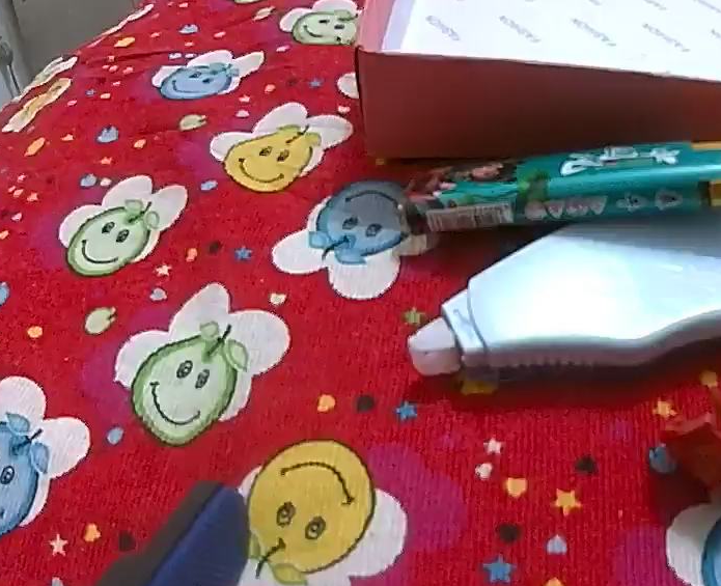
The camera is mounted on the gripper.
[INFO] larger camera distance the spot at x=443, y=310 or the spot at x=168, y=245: the spot at x=168, y=245
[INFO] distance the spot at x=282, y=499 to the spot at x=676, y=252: 9.4 centimeters
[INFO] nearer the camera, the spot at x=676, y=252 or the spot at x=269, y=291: the spot at x=676, y=252
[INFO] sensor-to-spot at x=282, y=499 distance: 11.6 centimeters
